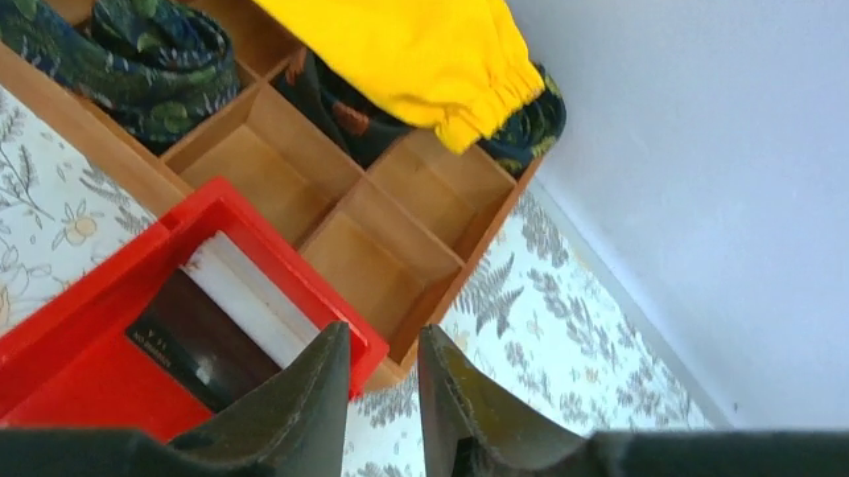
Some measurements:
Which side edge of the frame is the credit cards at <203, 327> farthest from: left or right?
right
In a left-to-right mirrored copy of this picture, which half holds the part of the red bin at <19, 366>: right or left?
right
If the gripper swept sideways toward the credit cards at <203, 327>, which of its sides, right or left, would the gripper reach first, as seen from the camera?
right
